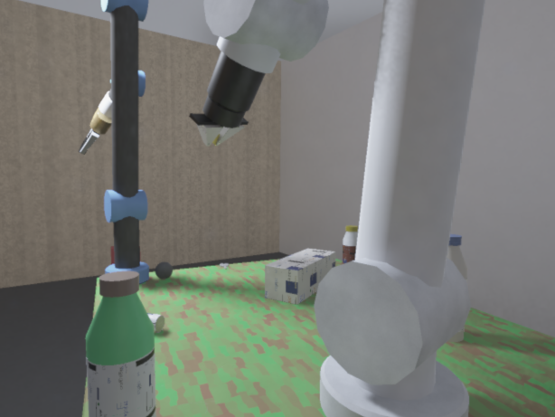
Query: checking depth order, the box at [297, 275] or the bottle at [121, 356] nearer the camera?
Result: The bottle
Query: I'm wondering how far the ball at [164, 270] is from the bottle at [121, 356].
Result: 54.4 centimetres
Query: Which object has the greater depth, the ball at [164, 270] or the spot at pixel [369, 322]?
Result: The ball at [164, 270]
